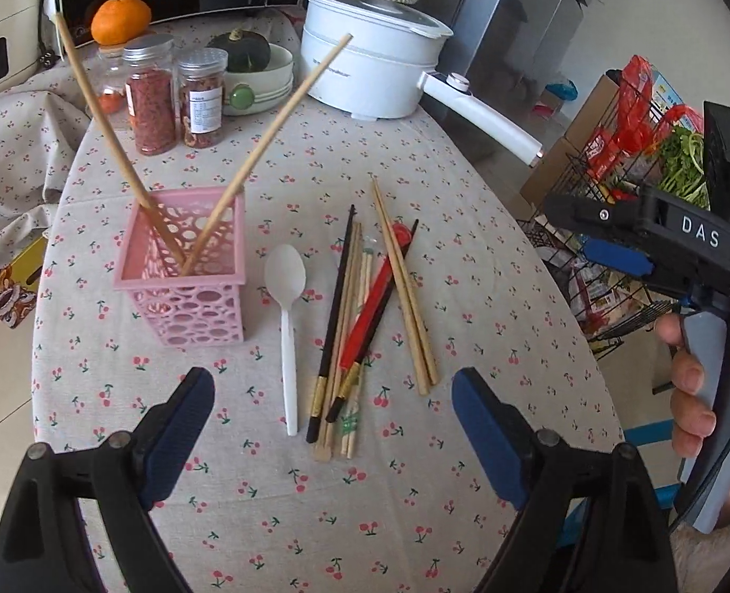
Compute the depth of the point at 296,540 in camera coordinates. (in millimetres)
The point at 296,540 sits about 178 millimetres away.
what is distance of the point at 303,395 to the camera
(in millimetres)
About 237 millimetres from the camera.
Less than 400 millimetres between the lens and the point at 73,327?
yes
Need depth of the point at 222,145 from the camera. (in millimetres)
Maybe 346 millimetres.
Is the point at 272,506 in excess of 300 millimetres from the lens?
no
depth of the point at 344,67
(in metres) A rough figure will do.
The point at 344,67 sits about 0.37 metres away.
